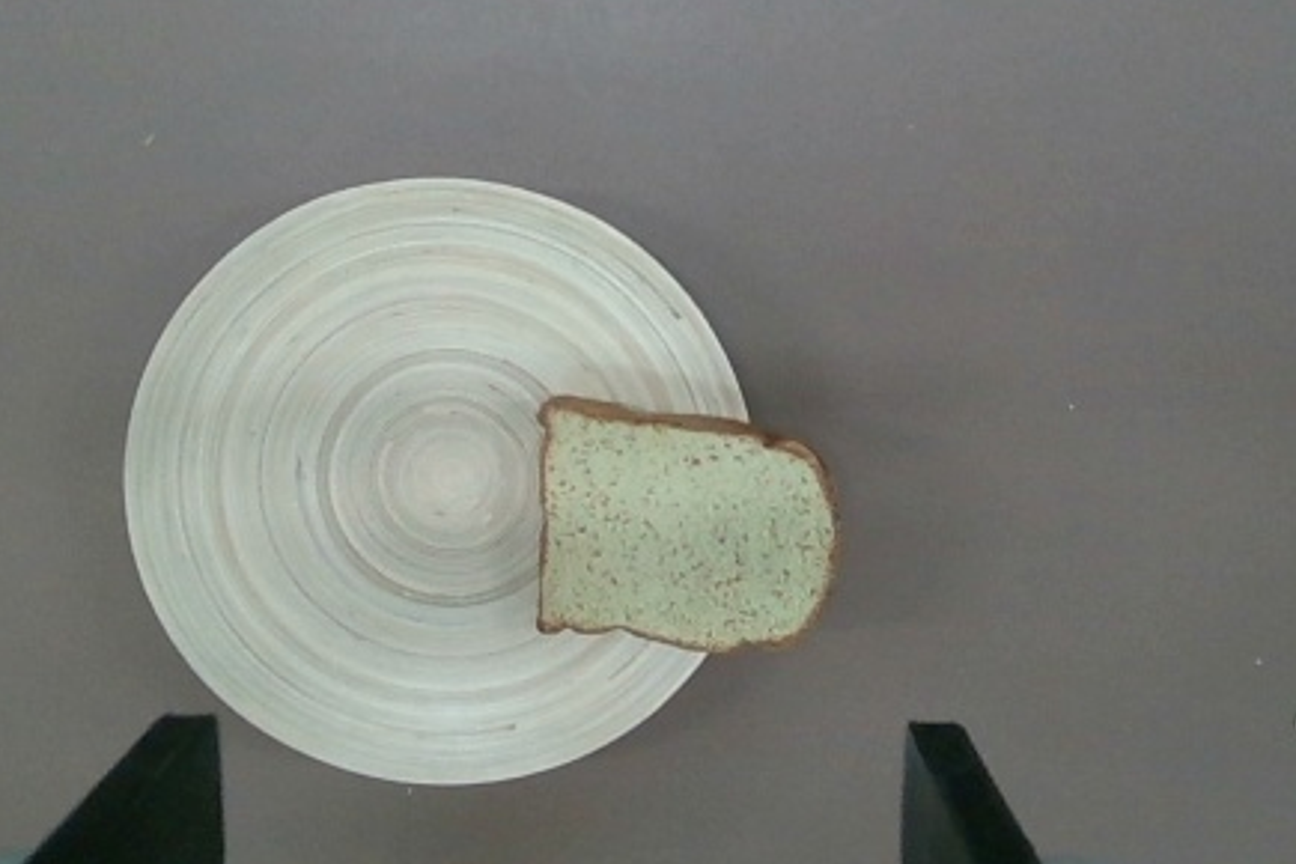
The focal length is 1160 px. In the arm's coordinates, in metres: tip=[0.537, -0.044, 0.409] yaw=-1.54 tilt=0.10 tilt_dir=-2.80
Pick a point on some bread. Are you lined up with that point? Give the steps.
Bread: at (686, 534)
Going straight down, the gripper lands at: (594, 293)
Offset right in the image ~ 0.041 m
Offset up in the image ~ -0.110 m
Image right, in the arm's axes = (cos(yaw), sin(yaw)) = (cos(-1.54), sin(-1.54)) = (0.031, -1.000)
Image up, in the arm's axes = (-sin(yaw), cos(yaw)) = (1.000, 0.031)
Move = offset right * image right + offset up * image up = 0.041 * (0.031, -1.000) + (-0.110) * (1.000, 0.031) = (-0.109, -0.044) m
Goal = tip + move = (0.537, -0.044) + (-0.109, -0.044) = (0.428, -0.088) m
Length of the move = sqrt((-0.109)**2 + (-0.044)**2) = 0.118 m
Lined up (within 0.02 m)? 0.118 >= 0.02, so no
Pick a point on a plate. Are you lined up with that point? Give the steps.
Plate: at (329, 472)
Going straight down, the gripper lands at: (594, 293)
Offset right in the image ~ -0.132 m
Offset up in the image ~ -0.088 m
Image right, in the arm's axes = (cos(yaw), sin(yaw)) = (cos(-1.54), sin(-1.54)) = (0.031, -1.000)
Image up, in the arm's axes = (-sin(yaw), cos(yaw)) = (1.000, 0.031)
Move = offset right * image right + offset up * image up = -0.132 * (0.031, -1.000) + (-0.088) * (1.000, 0.031) = (-0.092, 0.129) m
Goal = tip + move = (0.537, -0.044) + (-0.092, 0.129) = (0.445, 0.085) m
Length of the move = sqrt((-0.092)**2 + 0.129**2) = 0.158 m
Lined up (within 0.02 m)? 0.158 >= 0.02, so no
